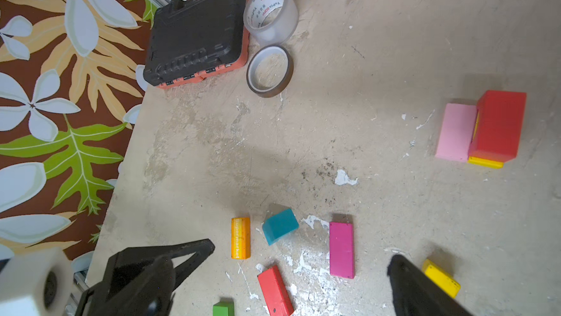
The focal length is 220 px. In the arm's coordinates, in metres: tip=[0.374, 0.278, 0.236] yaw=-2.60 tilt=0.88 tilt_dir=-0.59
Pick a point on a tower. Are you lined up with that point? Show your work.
Tower: pixel (482, 127)
Spot straight below the gripper: (354, 235)
Gap right in the picture ≈ 0.138 m
Gap up in the picture ≈ 0.098 m
Picture right, in the arm's axes = (cos(yaw), sin(yaw)) = (cos(-2.60), sin(-2.60)) = (-0.857, -0.516)
Picture up, in the arm's axes = (-sin(yaw), cos(yaw)) = (0.516, -0.857)
Move = gap right × picture right + gap up × picture up = 0.138 × (-0.857, -0.516) + 0.098 × (0.516, -0.857) = (-0.068, -0.155) m
Target = tip + move = (0.374, 0.278) + (-0.068, -0.155) = (0.306, 0.123) m
Length of the move = √((-0.068)² + (-0.155)²) = 0.169 m
Lined up (within 0.02 m)? 0.169 ≥ 0.02, so no
